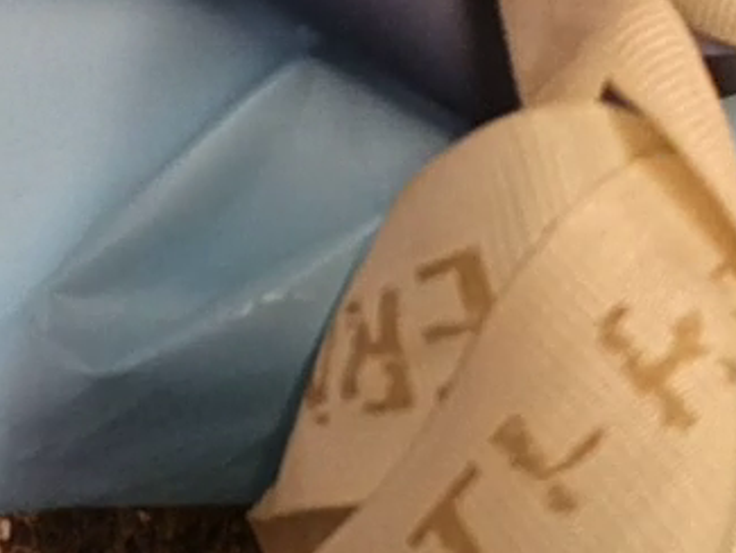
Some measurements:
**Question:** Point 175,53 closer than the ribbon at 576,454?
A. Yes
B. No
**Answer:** B. No

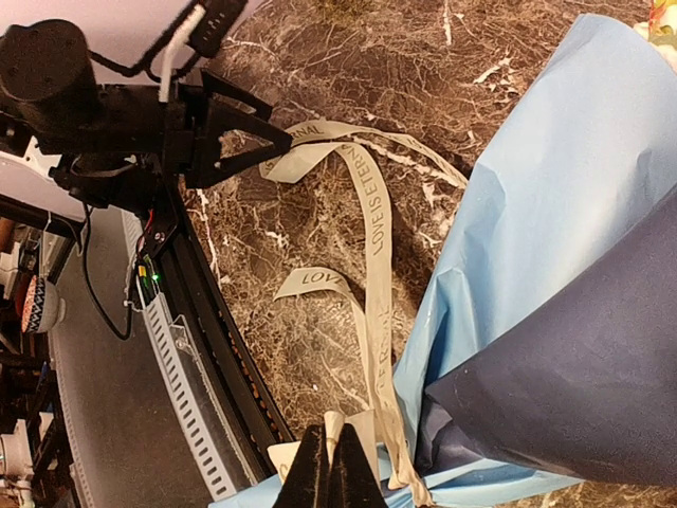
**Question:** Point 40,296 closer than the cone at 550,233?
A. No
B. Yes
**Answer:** A. No

